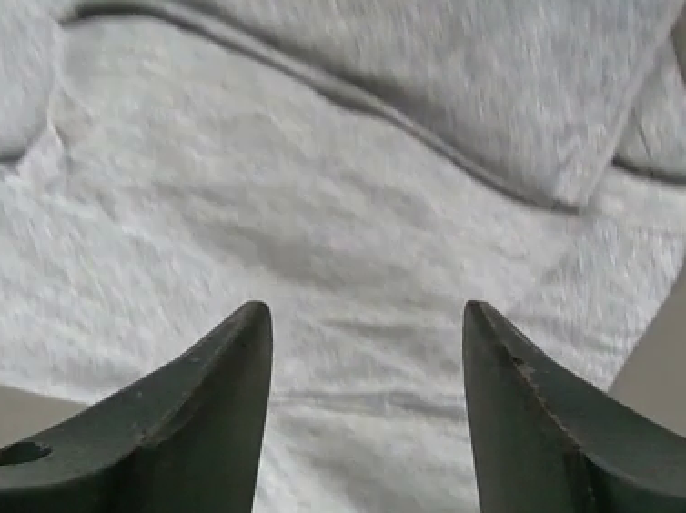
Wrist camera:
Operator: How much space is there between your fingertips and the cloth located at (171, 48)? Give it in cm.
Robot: 12.5 cm
